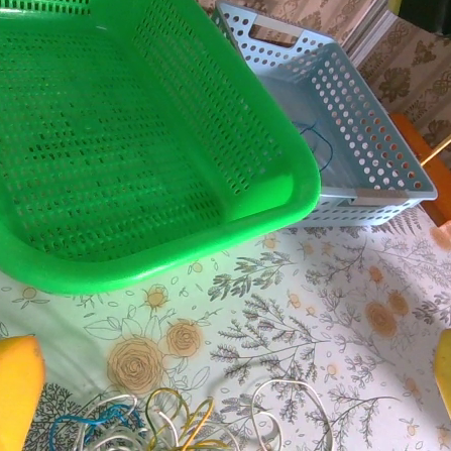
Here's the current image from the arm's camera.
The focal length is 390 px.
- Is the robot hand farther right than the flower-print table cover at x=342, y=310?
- No.
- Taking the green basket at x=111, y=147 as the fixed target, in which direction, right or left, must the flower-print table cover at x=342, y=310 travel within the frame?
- Left.
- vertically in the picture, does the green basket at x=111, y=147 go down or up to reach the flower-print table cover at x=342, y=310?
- Down.
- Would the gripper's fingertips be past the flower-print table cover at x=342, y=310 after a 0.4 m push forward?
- Yes.
